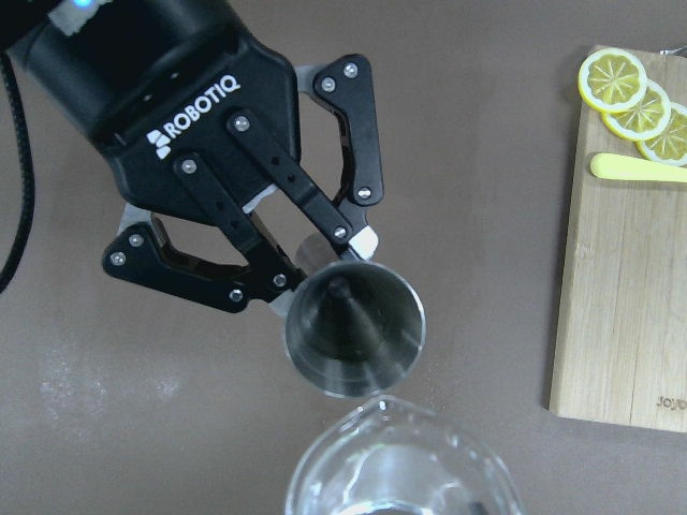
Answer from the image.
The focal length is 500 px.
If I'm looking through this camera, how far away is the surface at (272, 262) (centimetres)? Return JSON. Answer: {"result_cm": 20.7}
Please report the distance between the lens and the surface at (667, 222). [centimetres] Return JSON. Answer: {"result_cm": 43.2}
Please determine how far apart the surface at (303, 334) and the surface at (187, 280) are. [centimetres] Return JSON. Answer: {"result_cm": 5.6}
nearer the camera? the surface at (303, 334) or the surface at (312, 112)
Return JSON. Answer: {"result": "surface at (303, 334)"}
